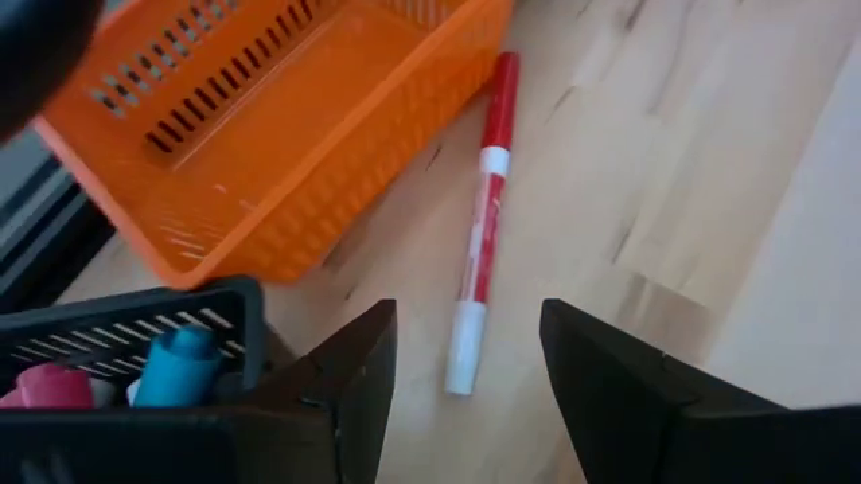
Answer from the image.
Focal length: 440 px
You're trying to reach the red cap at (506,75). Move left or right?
right
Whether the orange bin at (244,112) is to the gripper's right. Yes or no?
no
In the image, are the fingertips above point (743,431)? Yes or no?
yes
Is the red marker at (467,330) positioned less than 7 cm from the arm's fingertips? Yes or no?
yes
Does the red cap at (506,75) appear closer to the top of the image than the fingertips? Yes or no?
yes
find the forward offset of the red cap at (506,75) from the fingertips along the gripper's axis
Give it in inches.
3.7 in
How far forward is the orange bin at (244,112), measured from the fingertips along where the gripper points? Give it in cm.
11.2 cm
